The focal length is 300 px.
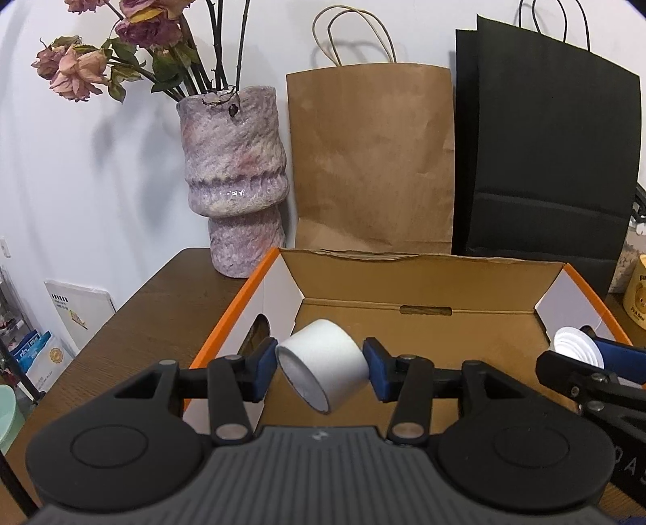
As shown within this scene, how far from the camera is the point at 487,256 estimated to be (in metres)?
0.31

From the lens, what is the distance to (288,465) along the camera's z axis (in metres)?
0.05

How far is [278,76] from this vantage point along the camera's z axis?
1.165 ft

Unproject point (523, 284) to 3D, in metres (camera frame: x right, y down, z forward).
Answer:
(0.222, 0.017, 0.277)

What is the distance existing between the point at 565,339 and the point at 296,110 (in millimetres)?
366

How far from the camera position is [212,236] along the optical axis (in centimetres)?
38.0

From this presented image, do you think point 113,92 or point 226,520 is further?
point 113,92

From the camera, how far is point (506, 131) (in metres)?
0.24

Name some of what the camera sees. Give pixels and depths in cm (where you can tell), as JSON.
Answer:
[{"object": "lid", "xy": [575, 352]}, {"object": "brown table", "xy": [141, 323], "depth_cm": 31.4}, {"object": "brown paper bag", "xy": [372, 157], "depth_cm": 33.1}, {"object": "open cardboard box", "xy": [424, 290], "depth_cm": 30.5}, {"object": "white cylinder", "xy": [323, 365], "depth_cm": 12.1}]

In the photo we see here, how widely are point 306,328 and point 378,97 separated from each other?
0.29 m

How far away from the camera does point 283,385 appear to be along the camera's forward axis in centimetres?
23.9

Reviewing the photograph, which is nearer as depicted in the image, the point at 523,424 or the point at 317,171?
the point at 523,424

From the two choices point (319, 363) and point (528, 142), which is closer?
point (319, 363)

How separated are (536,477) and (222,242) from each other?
1.260ft

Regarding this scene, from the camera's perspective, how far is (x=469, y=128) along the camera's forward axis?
0.903 feet

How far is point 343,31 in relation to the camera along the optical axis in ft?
1.01

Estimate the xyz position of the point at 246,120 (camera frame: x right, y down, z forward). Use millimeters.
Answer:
(-81, -162, 292)

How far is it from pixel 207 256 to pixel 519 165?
0.45 m
